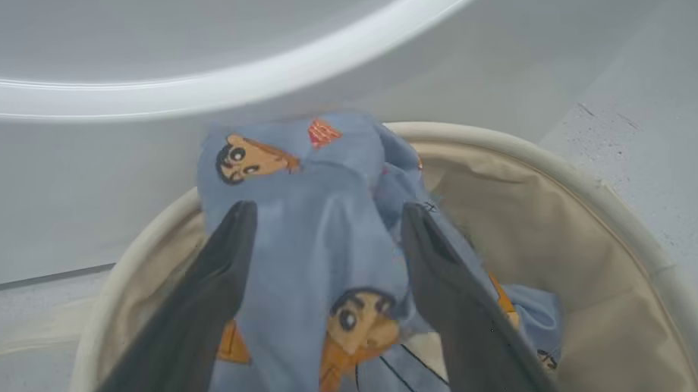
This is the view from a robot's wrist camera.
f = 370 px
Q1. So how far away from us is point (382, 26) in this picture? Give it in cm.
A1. 21.4 cm

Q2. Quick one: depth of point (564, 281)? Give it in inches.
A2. 9.6 in

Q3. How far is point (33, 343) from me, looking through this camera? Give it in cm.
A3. 36.5 cm

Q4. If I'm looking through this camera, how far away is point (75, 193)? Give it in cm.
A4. 26.2 cm

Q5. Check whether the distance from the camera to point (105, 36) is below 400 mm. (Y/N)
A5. Y

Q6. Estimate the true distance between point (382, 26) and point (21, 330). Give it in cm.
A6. 45.9 cm

